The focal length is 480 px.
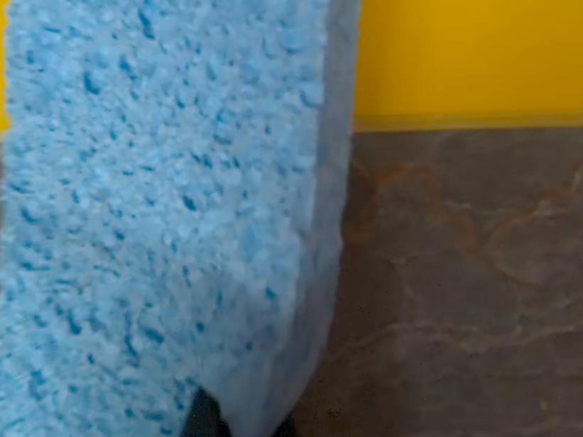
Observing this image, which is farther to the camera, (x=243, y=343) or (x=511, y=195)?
(x=511, y=195)

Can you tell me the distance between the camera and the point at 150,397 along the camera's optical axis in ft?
0.299

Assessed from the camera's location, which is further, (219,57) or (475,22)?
(475,22)

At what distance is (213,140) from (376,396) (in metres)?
0.069

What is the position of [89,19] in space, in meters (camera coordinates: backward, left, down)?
(-0.087, 0.040, -0.037)

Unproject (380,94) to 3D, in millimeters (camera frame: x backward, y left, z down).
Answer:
(-112, -20, -27)

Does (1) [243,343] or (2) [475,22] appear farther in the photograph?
(2) [475,22]

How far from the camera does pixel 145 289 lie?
9.0 centimetres

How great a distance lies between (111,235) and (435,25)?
8.6 cm

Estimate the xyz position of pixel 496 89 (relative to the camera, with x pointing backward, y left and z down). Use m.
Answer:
(-0.112, -0.046, -0.028)

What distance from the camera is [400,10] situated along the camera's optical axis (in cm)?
11.2

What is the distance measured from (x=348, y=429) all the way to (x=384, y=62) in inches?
3.12

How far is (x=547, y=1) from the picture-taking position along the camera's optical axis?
0.113 meters

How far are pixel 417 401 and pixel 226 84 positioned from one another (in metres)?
0.081

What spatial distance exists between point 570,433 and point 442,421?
2.7cm

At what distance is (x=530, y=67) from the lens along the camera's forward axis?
11.3 centimetres

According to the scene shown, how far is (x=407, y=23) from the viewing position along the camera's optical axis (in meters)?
0.113

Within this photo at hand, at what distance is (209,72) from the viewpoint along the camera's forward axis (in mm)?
83

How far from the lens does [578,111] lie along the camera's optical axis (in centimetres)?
11.3

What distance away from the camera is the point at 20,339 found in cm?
9.7
